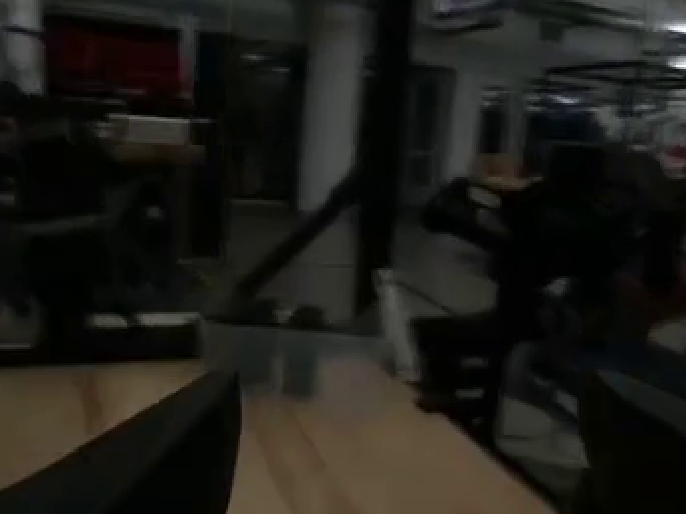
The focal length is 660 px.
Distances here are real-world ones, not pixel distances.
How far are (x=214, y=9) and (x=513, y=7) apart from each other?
215.4 centimetres

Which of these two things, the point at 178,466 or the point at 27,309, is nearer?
the point at 178,466

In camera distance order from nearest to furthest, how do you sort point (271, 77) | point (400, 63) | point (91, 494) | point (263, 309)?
1. point (91, 494)
2. point (263, 309)
3. point (400, 63)
4. point (271, 77)

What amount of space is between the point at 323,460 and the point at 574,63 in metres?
5.002

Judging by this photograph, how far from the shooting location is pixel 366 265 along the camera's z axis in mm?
845

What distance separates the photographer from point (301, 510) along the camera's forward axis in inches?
17.96

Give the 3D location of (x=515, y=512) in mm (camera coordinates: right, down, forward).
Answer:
(129, 192, 476)

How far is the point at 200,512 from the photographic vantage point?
0.083m

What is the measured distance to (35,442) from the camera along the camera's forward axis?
1.691 feet

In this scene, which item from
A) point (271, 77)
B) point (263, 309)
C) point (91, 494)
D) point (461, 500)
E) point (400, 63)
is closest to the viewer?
point (91, 494)

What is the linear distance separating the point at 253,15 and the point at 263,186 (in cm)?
116.5

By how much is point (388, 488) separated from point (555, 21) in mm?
5017

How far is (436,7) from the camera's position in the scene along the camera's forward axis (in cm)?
485.1

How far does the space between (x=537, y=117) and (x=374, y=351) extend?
474.5 cm

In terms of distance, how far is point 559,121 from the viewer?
5034 millimetres

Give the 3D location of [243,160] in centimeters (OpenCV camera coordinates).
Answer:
(-70.5, -68.0, 468.3)

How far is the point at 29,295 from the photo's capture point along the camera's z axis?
71.5 centimetres

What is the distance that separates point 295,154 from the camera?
188.10 inches

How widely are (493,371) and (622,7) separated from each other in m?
4.697

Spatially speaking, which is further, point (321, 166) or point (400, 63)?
point (321, 166)

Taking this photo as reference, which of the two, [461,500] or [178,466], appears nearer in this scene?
[178,466]

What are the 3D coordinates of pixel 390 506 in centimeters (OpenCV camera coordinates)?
(3.5, 18.4, 47.1)

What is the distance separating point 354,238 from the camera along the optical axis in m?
0.861
